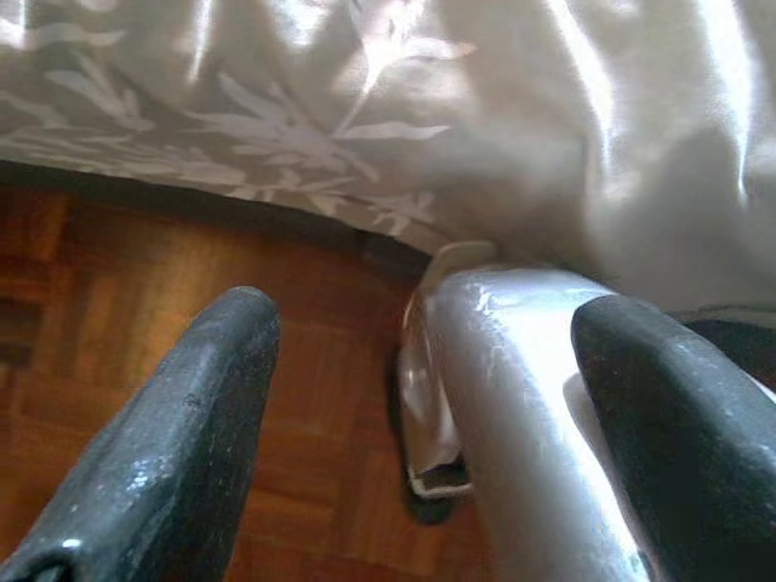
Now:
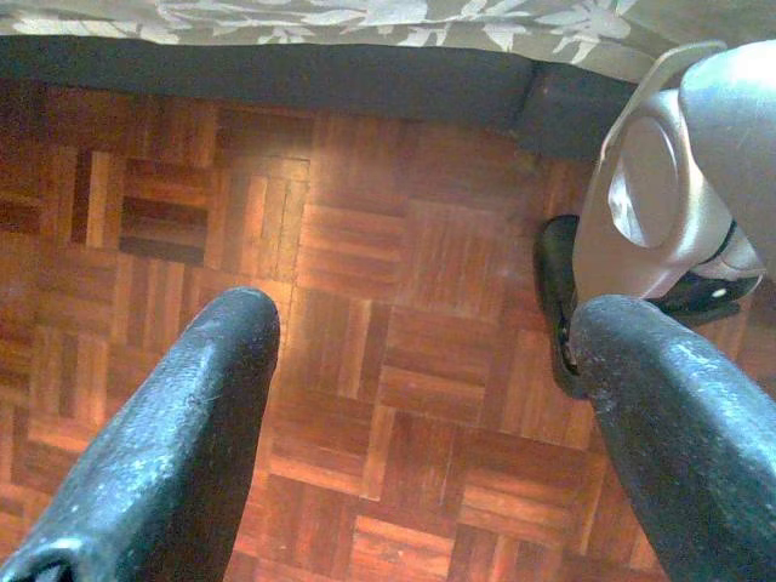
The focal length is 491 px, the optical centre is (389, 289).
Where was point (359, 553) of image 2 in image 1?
out of view
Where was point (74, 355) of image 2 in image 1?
out of view
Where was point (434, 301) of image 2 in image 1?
[285, 417]
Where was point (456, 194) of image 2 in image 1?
[313, 311]
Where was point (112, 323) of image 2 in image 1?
out of view
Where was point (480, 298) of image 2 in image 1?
[332, 416]
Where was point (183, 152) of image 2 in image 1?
[20, 242]
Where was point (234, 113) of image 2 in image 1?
[85, 208]
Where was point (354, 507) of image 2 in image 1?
out of view
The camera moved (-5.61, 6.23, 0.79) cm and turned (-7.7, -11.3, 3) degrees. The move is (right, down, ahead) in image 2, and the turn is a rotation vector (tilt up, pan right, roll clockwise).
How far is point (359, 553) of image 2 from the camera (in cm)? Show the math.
Same point in image 1: out of view, so can't triangulate
Depth ≈ 66.4 cm
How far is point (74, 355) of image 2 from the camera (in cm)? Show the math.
Same point in image 1: out of view, so can't triangulate
Depth ≈ 70.8 cm
